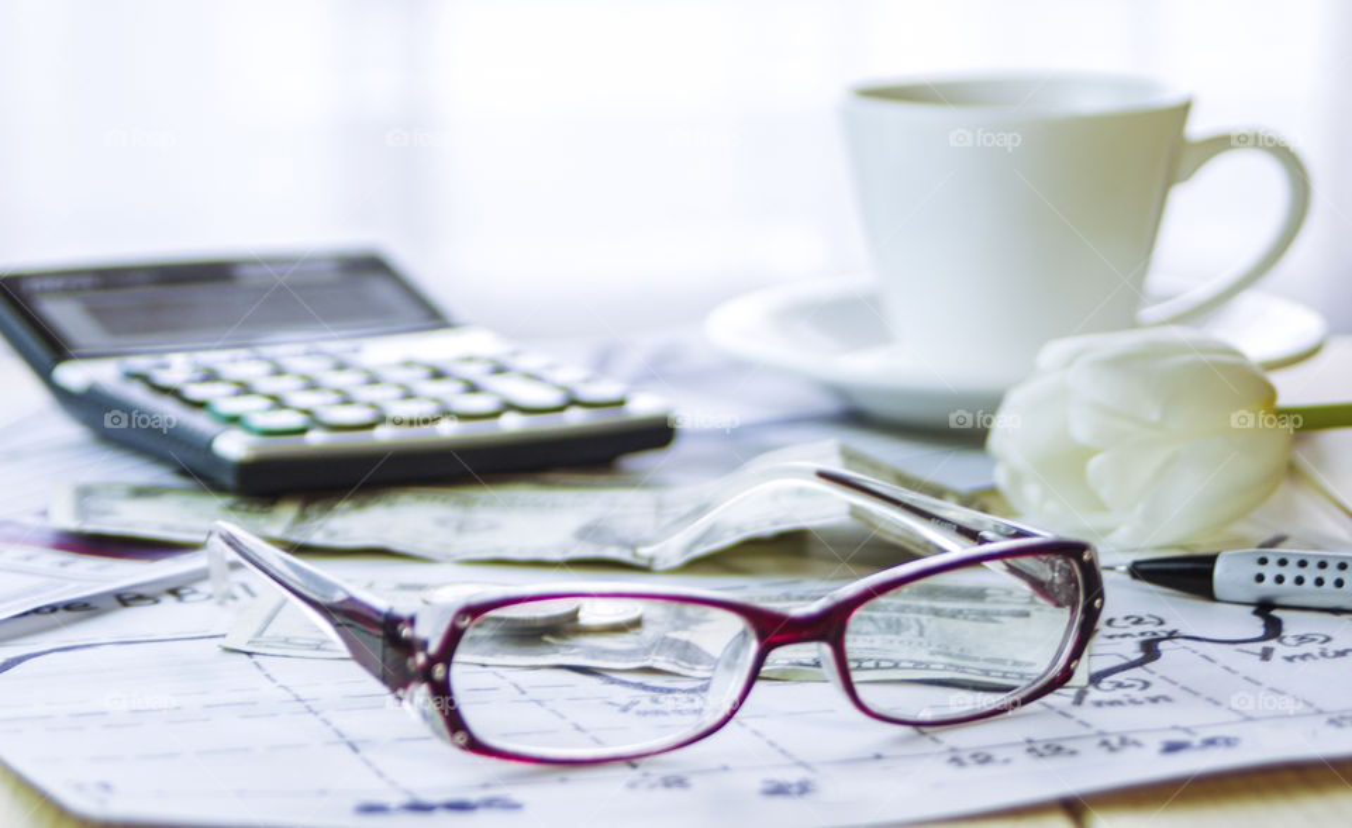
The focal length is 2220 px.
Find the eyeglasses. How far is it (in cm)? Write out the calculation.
Pixel: (723, 642)
Endpoints: (216, 565), (1096, 614)
Apparent size = √((1096 − 216)² + (614 − 565)²) = 881 px
True size ≈ 16.0 cm
Distance = focal length × true size / apparent size = 2220 × 16.0 / 881 = 40.3 cm
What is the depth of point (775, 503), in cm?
48.7
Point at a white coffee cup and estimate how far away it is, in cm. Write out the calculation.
Pixel: (1030, 213)
Endpoints: (865, 226), (1309, 187)
Apparent size = √((1309 − 865)² + (226 − 187)²) = 446 px
True size ≈ 11.2 cm
Distance = focal length × true size / apparent size = 2220 × 11.2 / 446 = 55.7 cm
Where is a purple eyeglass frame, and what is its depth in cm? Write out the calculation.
Pixel: (828, 617)
Endpoints: (209, 540), (1096, 589)
Apparent size = √((1096 − 209)² + (589 − 540)²) = 888 px
True size ≈ 15.5 cm
Distance = focal length × true size / apparent size = 2220 × 15.5 / 888 = 38.8 cm
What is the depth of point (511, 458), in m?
0.531
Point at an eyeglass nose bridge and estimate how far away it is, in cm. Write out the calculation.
Pixel: (810, 632)
Endpoints: (758, 620), (842, 649)
Apparent size = √((842 − 758)² + (649 − 620)²) = 89 px
True size ≈ 1.6 cm
Distance = focal length × true size / apparent size = 2220 × 1.6 / 89 = 39.9 cm
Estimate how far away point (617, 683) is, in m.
0.405
